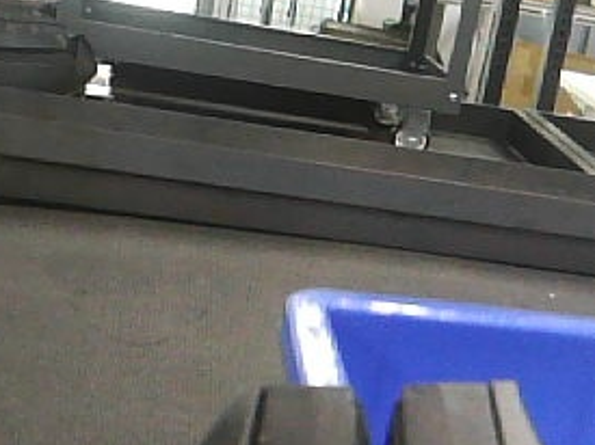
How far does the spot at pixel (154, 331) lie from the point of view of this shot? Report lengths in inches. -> 32.2 inches
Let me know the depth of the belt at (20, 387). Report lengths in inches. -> 27.9 inches
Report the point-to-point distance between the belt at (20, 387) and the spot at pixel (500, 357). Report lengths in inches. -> 13.6 inches
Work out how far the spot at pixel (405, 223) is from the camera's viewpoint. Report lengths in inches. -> 43.7 inches
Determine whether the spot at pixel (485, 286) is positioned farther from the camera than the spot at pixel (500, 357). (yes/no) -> yes
